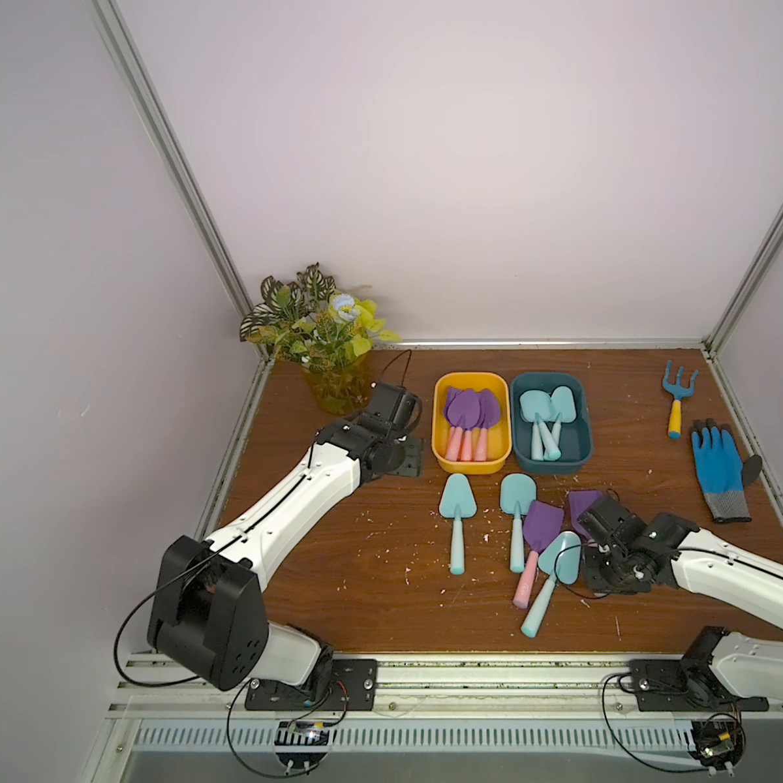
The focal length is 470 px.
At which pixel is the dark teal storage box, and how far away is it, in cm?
(577, 443), 102.7 cm
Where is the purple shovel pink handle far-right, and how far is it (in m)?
(487, 405), 1.090 m
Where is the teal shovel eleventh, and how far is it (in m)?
(562, 398), 1.089 m
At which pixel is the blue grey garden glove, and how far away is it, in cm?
(725, 474), 97.9 cm
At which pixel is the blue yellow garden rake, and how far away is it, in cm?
(678, 391), 112.7 cm
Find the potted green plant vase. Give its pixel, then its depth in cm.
(332, 335), 99.0 cm
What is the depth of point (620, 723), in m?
0.718
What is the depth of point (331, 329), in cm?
98.8
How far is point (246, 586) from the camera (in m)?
0.414
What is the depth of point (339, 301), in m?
0.958
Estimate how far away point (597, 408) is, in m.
1.107
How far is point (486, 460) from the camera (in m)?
0.977
